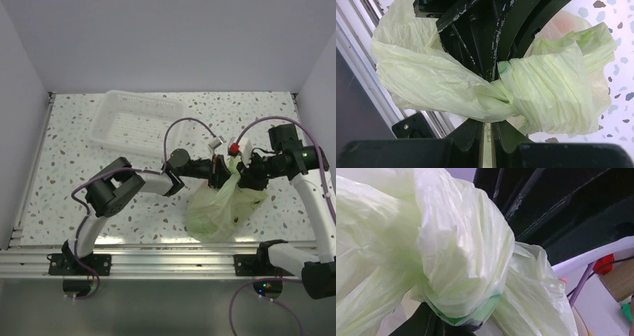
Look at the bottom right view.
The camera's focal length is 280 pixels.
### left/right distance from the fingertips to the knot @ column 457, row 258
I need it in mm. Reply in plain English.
I need to move sideways to line up with the knot @ column 457, row 258, and the move is 9 millimeters right.

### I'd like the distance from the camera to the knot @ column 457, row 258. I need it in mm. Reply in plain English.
The knot @ column 457, row 258 lies at roughly 89 millimeters from the camera.

